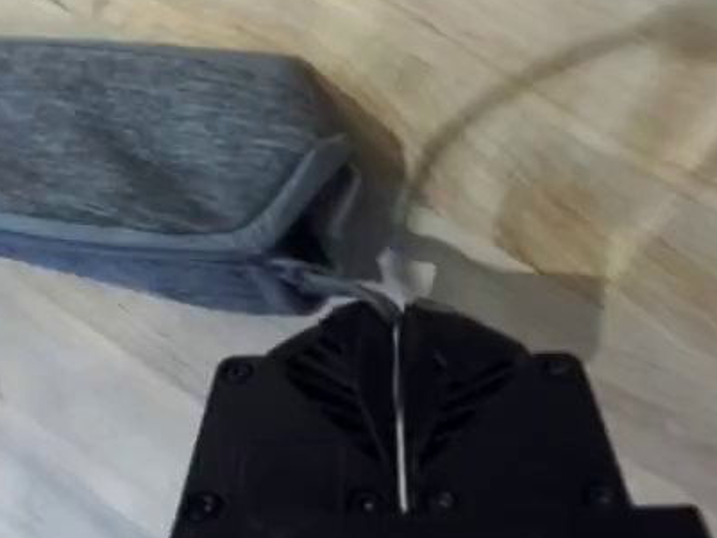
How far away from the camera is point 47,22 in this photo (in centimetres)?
28.3

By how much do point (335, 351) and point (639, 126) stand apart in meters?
0.118

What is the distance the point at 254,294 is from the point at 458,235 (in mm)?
76

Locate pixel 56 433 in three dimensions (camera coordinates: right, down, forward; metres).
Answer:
(-0.159, 0.087, 0.356)

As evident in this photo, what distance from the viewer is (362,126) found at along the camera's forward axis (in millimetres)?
238

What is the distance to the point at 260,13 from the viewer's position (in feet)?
0.795

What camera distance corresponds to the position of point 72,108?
236 millimetres

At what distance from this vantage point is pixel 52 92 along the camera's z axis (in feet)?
0.785

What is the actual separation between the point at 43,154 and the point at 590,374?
201mm

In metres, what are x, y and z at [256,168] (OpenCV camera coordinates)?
(-0.033, -0.033, 0.217)

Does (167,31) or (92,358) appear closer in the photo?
(167,31)

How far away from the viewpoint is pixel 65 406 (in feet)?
1.139

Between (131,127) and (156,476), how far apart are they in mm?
187

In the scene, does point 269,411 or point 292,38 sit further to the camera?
point 292,38

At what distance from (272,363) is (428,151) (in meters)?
0.101

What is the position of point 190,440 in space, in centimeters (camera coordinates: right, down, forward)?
(-8.0, 8.2, 31.7)

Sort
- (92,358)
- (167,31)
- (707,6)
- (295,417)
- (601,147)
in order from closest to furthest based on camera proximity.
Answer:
(295,417)
(707,6)
(601,147)
(167,31)
(92,358)

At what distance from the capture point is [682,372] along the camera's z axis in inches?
8.46

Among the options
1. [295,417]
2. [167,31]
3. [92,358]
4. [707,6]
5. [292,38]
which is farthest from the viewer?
[92,358]

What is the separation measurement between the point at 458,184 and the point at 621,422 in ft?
0.338

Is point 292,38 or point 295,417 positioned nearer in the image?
point 295,417

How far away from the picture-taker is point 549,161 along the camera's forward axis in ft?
0.703

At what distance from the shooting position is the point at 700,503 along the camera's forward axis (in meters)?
0.224
